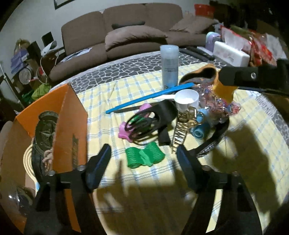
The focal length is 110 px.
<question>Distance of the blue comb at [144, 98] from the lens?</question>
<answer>About 22 cm.</answer>
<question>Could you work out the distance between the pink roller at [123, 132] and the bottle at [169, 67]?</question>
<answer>They're about 14 cm apart.</answer>
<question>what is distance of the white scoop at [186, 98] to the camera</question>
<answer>Roughly 18 cm.</answer>
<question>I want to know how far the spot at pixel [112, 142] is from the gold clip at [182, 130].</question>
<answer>Approximately 12 cm.</answer>
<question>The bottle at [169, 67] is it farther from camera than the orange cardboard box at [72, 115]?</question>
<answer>Yes.</answer>
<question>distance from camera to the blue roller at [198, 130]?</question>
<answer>It's 16 cm away.</answer>
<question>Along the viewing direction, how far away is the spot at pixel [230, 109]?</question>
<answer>It's 15 cm away.</answer>
